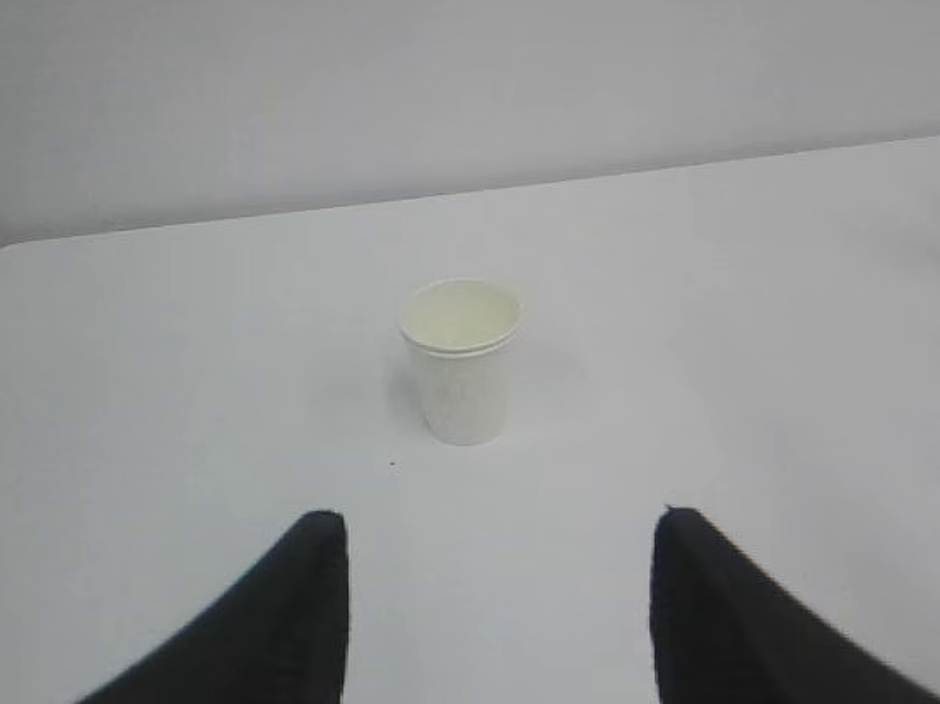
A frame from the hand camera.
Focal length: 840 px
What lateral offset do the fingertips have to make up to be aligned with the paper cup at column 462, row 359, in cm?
1.7cm to the left

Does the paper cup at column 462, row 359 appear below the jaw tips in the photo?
no

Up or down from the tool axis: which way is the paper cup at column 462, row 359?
down

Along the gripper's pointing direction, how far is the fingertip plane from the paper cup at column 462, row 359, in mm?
348mm

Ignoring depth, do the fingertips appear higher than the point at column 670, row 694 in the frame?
yes

